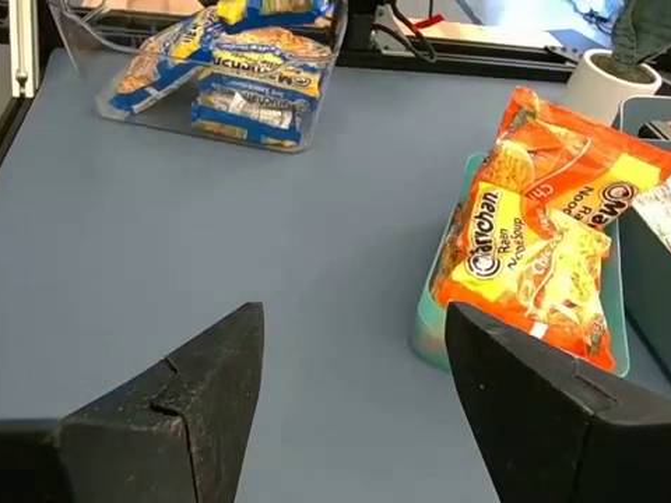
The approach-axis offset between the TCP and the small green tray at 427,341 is 172 mm.
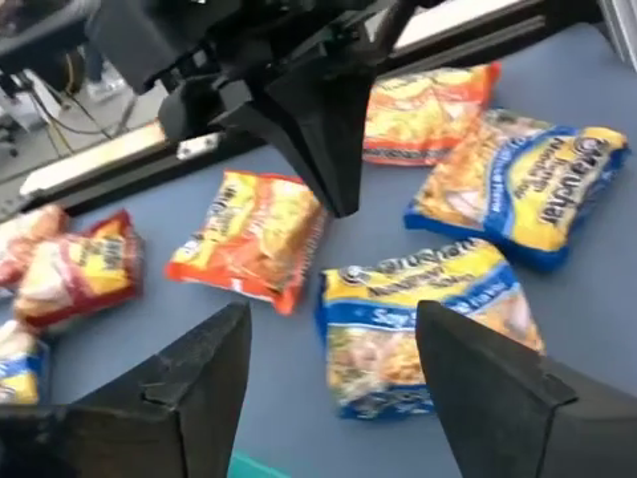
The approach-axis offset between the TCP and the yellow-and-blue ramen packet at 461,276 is 139 mm.
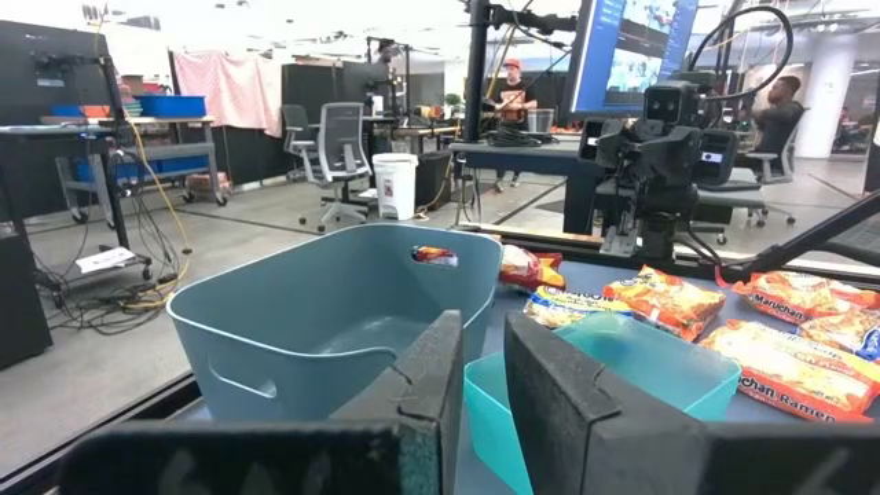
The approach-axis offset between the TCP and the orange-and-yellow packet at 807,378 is 214 mm.
